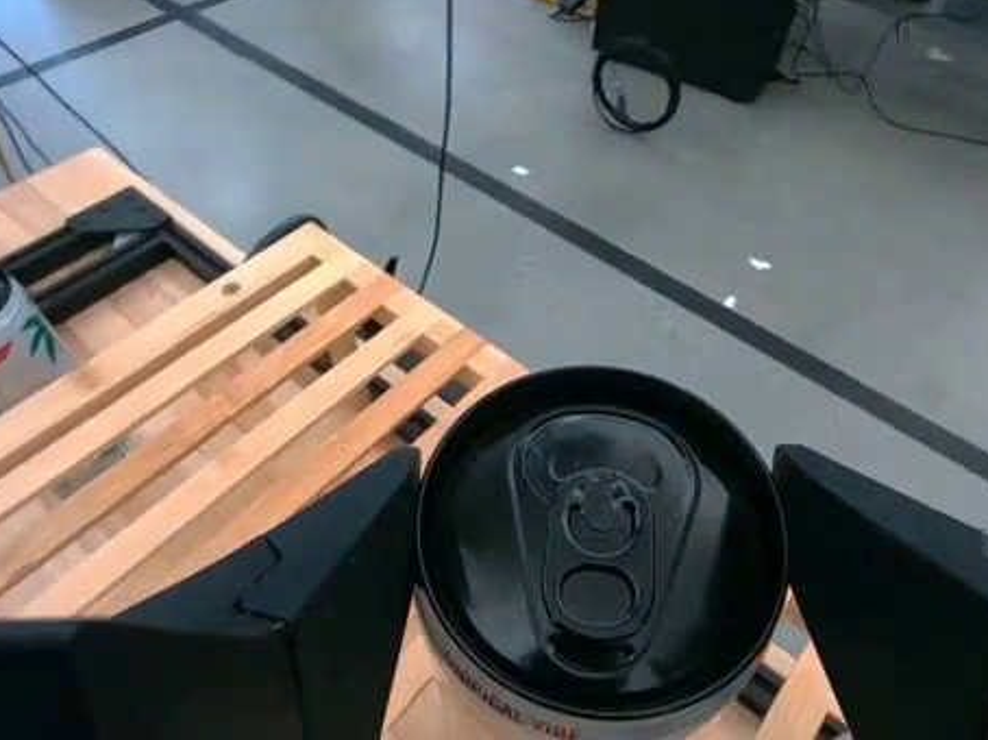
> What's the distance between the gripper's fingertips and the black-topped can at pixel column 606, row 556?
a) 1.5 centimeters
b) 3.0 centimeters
a
